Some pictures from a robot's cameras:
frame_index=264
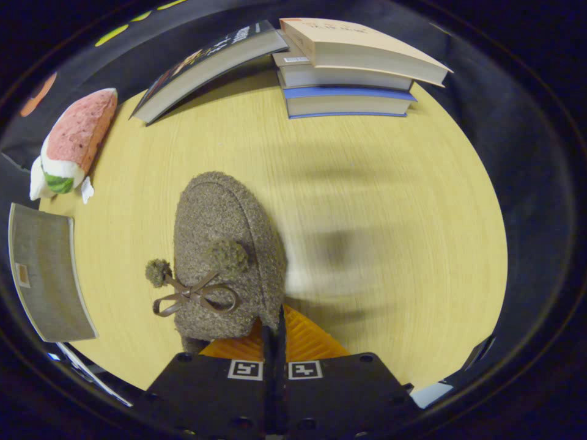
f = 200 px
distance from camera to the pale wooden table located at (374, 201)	0.18 metres.
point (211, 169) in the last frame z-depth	0.20 metres.
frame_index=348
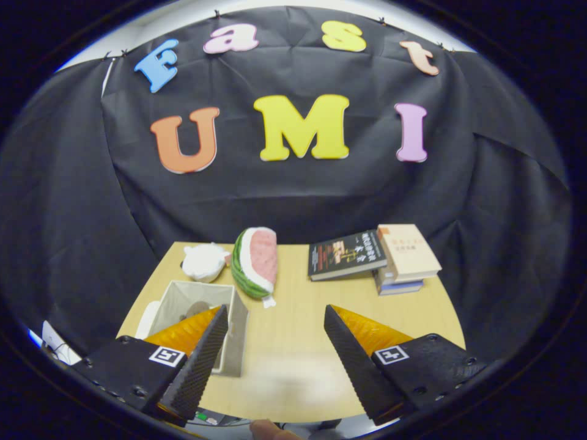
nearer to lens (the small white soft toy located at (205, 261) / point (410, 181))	The small white soft toy located at (205, 261).
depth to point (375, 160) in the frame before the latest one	0.19 metres.
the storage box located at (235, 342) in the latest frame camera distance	0.37 metres.
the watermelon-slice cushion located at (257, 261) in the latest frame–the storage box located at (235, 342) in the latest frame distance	0.29 metres.
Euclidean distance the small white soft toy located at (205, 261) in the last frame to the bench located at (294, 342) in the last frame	0.42 metres.
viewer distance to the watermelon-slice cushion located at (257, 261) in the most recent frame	0.59 metres.
